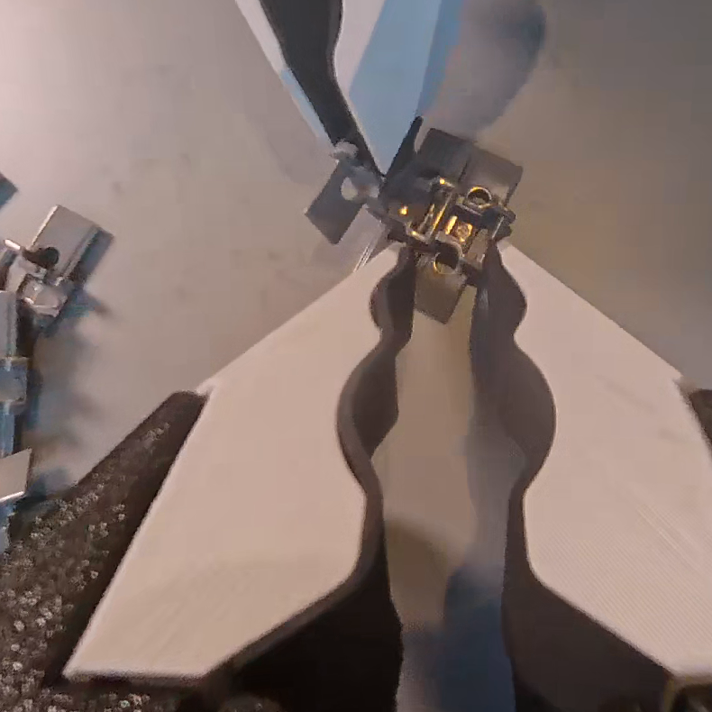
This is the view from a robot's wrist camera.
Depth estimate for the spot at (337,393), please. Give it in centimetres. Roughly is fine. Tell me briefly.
The spot at (337,393) sits about 10 centimetres away.
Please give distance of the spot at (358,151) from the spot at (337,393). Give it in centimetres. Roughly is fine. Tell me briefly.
~7 centimetres
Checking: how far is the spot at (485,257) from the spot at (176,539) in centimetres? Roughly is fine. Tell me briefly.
About 9 centimetres apart.
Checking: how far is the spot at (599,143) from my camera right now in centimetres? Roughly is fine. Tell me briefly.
Estimated at 16 centimetres.
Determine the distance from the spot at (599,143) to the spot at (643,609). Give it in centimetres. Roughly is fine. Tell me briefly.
12 centimetres
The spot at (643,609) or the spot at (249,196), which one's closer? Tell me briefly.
The spot at (643,609) is nearer.
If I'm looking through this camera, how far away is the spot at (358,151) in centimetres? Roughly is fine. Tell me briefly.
15 centimetres, roughly.
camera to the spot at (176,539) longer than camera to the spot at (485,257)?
No.
